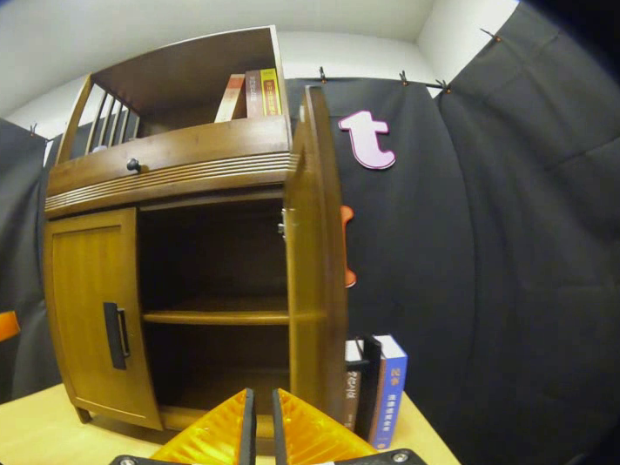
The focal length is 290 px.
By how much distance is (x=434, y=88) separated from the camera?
1131 millimetres

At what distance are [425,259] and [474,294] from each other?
0.883 feet

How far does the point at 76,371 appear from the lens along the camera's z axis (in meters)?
0.395

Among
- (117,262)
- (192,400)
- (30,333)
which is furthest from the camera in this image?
(30,333)

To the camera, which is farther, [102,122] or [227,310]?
[102,122]

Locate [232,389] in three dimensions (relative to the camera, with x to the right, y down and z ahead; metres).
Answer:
(-0.203, 0.506, 0.650)

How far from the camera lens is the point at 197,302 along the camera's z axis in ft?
2.034

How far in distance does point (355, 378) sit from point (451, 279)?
0.677 metres

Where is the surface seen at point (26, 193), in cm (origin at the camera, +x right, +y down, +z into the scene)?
(-145.6, -30.6, 87.9)

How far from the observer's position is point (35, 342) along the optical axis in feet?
2.348

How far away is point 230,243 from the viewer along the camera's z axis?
0.873 metres

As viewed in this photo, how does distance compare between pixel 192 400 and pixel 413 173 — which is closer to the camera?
pixel 192 400

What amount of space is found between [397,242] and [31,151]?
6.468 ft

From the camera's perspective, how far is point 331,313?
14.8cm

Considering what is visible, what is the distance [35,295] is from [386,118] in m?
1.881

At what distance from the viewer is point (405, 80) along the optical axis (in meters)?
1.133

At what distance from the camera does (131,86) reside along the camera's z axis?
2.364 feet

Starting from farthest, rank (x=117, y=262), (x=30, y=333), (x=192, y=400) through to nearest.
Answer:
(x=30, y=333)
(x=192, y=400)
(x=117, y=262)

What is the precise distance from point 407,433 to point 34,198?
196.8 cm

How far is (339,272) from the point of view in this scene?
0.150 m

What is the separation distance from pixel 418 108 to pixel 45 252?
4.795ft

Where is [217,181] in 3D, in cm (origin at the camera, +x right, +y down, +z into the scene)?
(-15.7, -10.3, 45.7)
